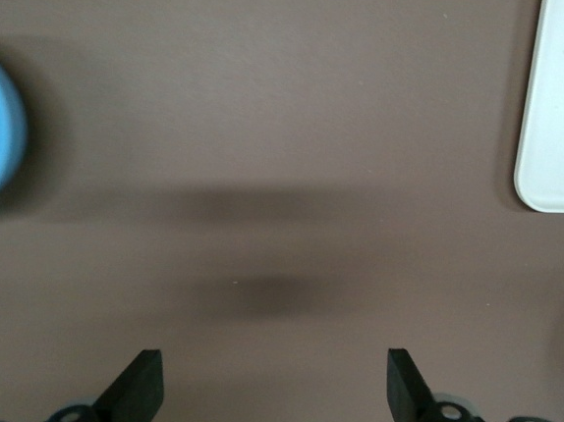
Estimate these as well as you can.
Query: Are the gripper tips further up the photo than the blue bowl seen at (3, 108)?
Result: No.
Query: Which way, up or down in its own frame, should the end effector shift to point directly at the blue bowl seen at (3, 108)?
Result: It's up in the gripper's frame.
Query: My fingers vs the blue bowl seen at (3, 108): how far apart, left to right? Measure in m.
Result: Should be 0.167 metres to the left.
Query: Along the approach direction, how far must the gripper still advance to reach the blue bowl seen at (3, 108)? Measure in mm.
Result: About 71 millimetres.
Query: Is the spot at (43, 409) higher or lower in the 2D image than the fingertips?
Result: In the 2D image, the spot at (43, 409) appears lower than the fingertips.
